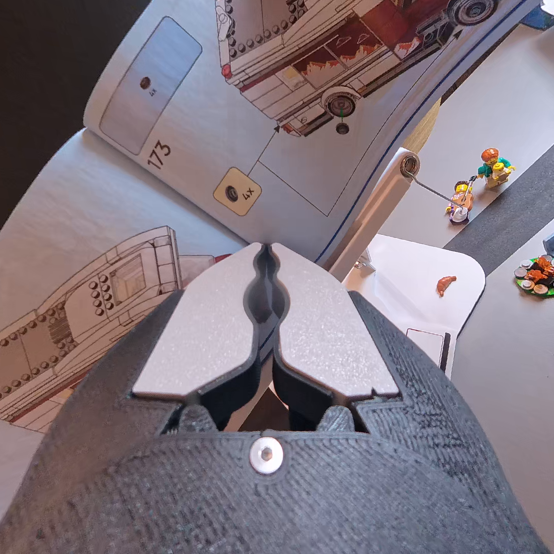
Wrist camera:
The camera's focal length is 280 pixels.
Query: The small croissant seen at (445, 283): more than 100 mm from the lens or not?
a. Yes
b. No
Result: a
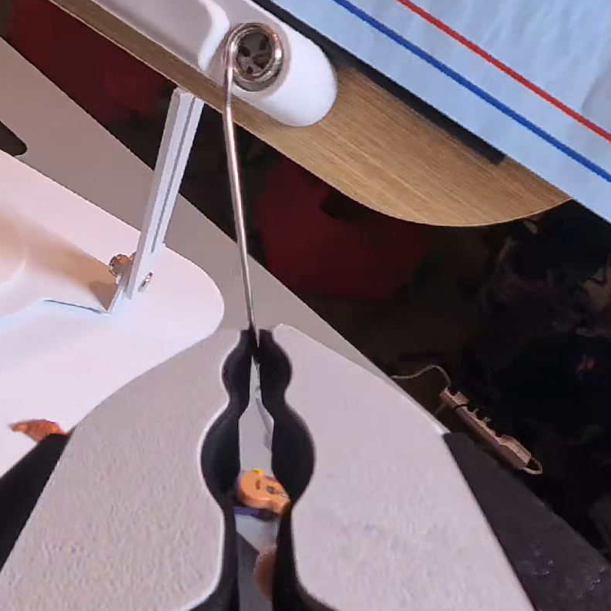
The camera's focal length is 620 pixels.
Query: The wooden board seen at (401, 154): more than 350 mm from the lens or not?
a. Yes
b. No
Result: b
